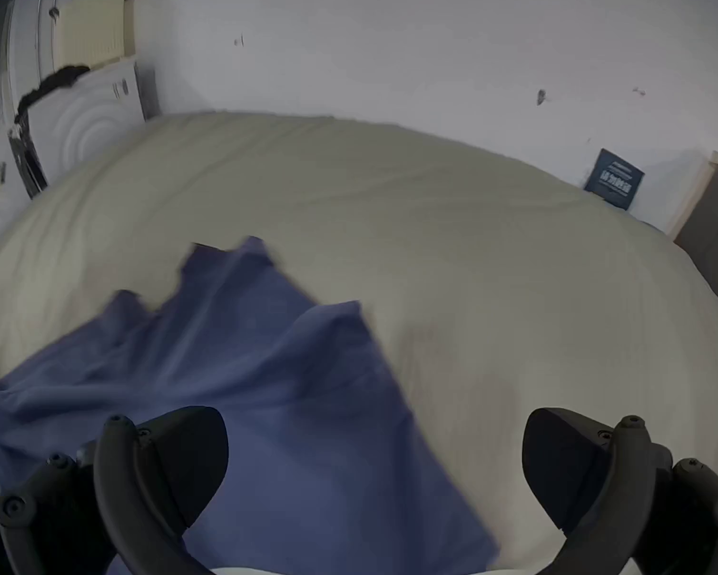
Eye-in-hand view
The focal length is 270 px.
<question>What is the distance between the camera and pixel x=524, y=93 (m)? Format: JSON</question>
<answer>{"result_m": 0.488}</answer>
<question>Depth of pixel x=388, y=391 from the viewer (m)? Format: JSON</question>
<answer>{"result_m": 0.184}</answer>
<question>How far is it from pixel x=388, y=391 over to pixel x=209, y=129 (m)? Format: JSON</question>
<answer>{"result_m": 0.789}</answer>
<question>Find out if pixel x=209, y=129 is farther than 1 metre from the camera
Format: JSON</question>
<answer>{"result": false}</answer>
